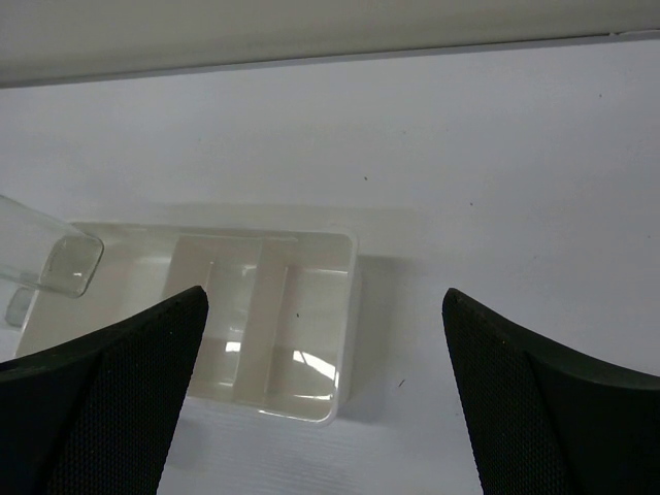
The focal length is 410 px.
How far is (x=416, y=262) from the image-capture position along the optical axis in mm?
379

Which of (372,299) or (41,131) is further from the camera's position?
(41,131)

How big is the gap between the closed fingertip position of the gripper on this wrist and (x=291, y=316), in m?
0.246

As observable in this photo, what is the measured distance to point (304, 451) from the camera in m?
0.348

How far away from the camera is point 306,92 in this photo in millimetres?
481

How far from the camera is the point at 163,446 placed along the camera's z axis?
0.373ft

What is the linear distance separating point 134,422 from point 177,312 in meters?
0.034

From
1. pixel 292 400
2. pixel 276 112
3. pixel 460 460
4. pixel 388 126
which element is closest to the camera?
pixel 460 460

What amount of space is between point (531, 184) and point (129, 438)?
378 millimetres

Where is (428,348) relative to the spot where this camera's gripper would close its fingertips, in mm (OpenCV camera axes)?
(83, 71, 202)

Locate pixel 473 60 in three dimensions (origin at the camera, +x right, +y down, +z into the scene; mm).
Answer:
(147, -201, 439)

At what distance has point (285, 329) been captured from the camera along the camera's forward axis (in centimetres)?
38.4

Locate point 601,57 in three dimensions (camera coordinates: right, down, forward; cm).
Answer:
(26.5, -18.9, 40.4)

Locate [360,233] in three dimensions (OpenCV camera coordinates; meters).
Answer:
(0.021, -0.011, 0.403)

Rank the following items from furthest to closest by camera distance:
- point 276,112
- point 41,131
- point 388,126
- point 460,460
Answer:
1. point 41,131
2. point 276,112
3. point 388,126
4. point 460,460

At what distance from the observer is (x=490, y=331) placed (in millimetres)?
101

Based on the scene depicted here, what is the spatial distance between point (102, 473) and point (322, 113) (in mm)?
429

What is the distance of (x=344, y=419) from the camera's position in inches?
13.73

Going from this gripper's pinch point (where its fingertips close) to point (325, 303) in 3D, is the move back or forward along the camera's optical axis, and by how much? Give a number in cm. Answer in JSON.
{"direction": "forward", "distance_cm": 23.4}

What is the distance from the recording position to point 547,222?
362mm

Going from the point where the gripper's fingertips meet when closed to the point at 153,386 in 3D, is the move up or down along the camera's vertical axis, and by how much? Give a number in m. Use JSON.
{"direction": "down", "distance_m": 0.019}

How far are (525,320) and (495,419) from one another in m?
0.269

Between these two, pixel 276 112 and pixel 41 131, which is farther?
pixel 41 131

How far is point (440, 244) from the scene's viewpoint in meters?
0.379

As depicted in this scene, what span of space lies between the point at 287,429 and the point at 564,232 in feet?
0.988

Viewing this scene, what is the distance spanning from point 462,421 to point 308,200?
25.3 centimetres

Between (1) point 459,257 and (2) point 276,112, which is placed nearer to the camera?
(1) point 459,257
